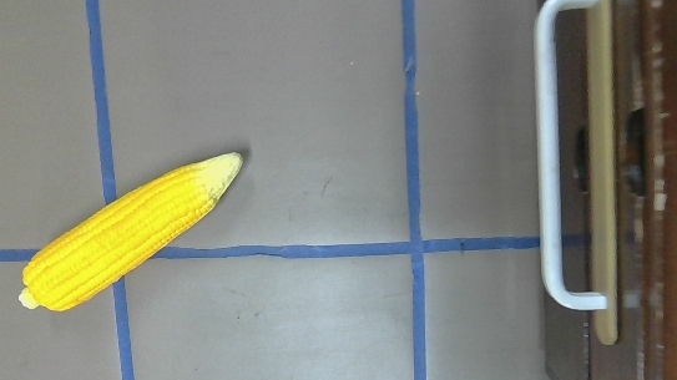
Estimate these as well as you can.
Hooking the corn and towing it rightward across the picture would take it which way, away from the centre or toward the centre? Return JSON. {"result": "toward the centre"}
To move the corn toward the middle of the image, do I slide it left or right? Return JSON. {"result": "right"}
